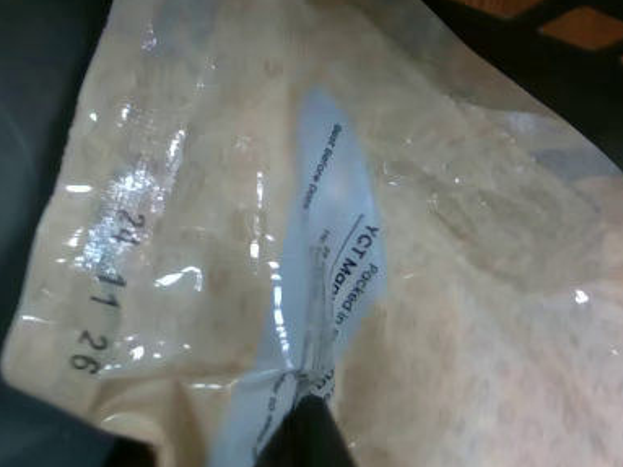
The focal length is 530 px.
In the depth comparison of point (x=605, y=272) and point (x=174, y=59), the closer one is point (x=174, y=59).
Point (x=166, y=449) appears at a camera distance of 8 centimetres.
A string stretched from point (x=605, y=272) to point (x=184, y=119) would measure 14 centimetres.
Along the camera's viewing axis, point (x=474, y=186) is 16 centimetres out.
The camera sees point (x=469, y=34) at a depth of 15 centimetres.
Comparing how far point (x=184, y=119) and point (x=379, y=139) are from the camera, the nearer is point (x=184, y=119).
